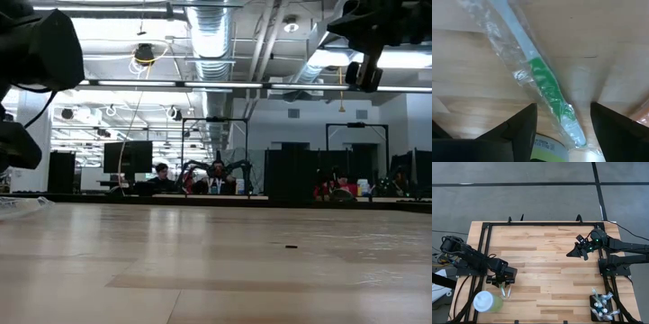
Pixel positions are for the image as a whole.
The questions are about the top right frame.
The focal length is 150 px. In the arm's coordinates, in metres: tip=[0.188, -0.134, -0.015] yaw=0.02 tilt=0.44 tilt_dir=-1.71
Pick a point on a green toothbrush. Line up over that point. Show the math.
Green toothbrush: at (544, 85)
Where the gripper would land: (566, 107)
Offset right in the picture ≈ -0.016 m
Offset up in the picture ≈ 0.021 m
Picture right, in the arm's axes = (cos(yaw), sin(yaw)) = (cos(0.02), sin(0.02)) = (1.000, 0.020)
Picture up, in the arm's axes = (-sin(yaw), cos(yaw)) = (-0.020, 1.000)
Move = offset right × picture right + offset up × picture up = -0.016 × (1.000, 0.020) + 0.021 × (-0.020, 1.000) = (-0.016, 0.021) m
Target = tip + move = (0.188, -0.134) + (-0.016, 0.021) = (0.172, -0.113) m
Length of the move = √((-0.016)² + 0.021²) = 0.026 m
Lined up already (within 0.02 m)? 0.026 ≥ 0.02, so no
